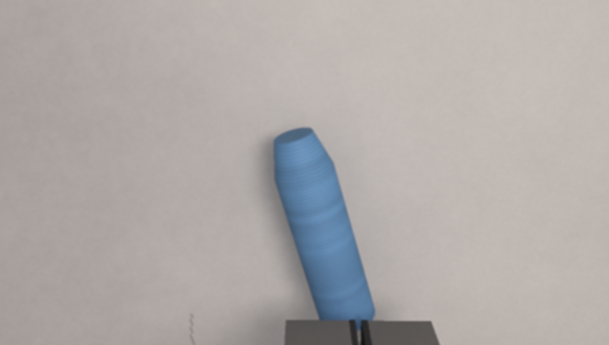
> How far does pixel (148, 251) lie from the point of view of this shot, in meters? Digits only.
0.122
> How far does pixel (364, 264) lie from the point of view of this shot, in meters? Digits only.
0.125
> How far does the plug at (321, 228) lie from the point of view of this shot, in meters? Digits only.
0.110
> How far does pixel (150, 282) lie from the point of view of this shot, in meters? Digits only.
0.125
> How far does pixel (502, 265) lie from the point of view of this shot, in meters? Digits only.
0.126
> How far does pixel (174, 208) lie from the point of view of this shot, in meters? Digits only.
0.119
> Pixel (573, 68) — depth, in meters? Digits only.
0.112
